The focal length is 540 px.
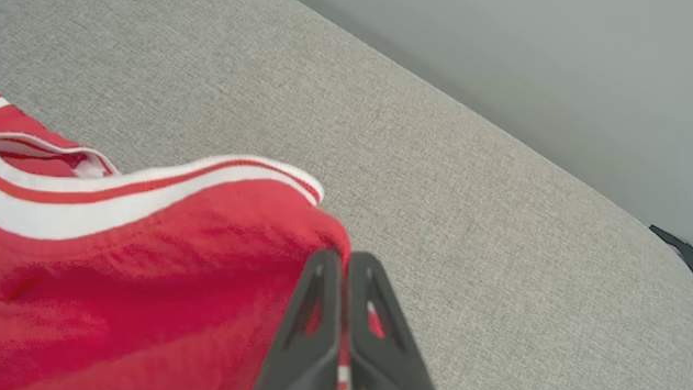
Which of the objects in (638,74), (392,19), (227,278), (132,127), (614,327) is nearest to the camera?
(227,278)

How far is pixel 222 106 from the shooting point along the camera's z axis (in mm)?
327

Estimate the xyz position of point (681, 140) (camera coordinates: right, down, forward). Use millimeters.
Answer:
(310, -51, 511)

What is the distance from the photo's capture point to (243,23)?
1.190 feet

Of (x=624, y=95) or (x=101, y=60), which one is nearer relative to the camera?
(x=101, y=60)

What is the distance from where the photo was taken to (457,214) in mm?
353

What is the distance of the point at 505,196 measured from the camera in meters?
0.377

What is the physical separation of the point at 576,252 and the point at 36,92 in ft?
1.159

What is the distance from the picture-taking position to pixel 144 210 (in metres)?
0.137

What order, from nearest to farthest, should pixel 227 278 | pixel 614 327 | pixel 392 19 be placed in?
pixel 227 278, pixel 614 327, pixel 392 19

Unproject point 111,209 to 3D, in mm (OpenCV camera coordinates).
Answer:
(-63, 4, 141)

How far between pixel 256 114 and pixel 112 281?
201 mm

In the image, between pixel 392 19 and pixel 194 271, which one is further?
pixel 392 19

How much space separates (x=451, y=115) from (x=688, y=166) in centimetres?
28.4

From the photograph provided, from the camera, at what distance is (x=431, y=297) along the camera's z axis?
0.322 meters

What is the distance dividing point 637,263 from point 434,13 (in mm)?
298

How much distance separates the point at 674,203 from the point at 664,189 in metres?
0.023

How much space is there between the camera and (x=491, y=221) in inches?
14.23

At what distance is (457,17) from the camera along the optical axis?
53.2 centimetres

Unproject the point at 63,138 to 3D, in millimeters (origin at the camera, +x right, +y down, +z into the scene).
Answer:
(-151, -30, 283)

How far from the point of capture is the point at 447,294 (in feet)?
1.071

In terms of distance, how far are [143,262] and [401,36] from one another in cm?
49.8
